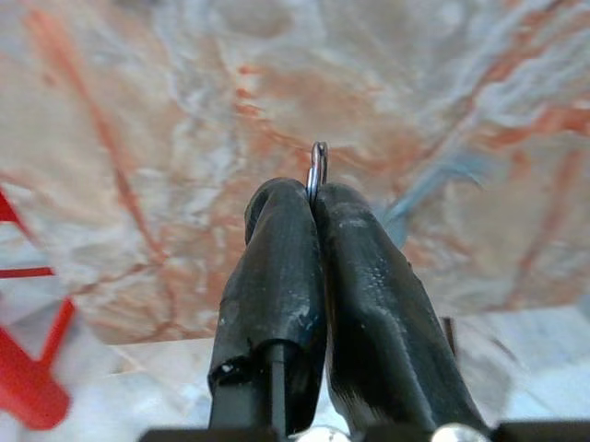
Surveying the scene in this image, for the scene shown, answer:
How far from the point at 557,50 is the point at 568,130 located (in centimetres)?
10.8

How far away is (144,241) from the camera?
1.573 feet

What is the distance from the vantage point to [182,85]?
36.5 cm

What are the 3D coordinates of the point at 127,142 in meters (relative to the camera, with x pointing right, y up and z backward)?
(-0.176, 0.076, -0.396)

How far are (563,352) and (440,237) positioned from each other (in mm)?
590

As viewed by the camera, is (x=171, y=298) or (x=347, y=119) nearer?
(x=347, y=119)

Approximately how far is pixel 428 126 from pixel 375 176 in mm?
82

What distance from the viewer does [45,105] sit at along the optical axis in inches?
14.36

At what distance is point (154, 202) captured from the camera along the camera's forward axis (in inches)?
17.49

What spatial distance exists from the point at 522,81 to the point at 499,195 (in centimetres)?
15.3

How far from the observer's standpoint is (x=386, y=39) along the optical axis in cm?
35.8

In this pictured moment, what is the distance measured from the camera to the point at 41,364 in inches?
31.35

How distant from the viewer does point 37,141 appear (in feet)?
1.27

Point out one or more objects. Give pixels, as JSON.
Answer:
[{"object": "thin metal key ring", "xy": [319, 165]}]

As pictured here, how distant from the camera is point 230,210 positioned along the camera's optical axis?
46.1 centimetres

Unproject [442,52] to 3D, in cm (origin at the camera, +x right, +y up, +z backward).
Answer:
(15.1, 16.3, -37.1)

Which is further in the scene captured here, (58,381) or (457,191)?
(58,381)

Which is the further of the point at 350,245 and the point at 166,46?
the point at 166,46
